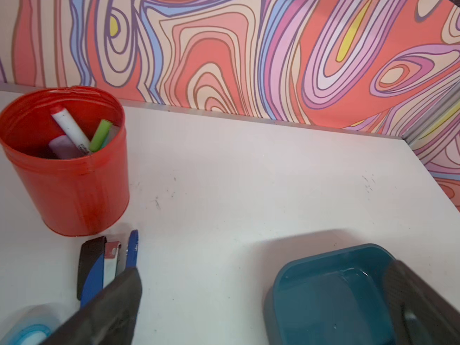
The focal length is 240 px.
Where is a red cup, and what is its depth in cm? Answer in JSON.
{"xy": [78, 190], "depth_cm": 24.4}
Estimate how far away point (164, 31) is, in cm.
43.4
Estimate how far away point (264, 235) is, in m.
0.408
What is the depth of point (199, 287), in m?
0.323
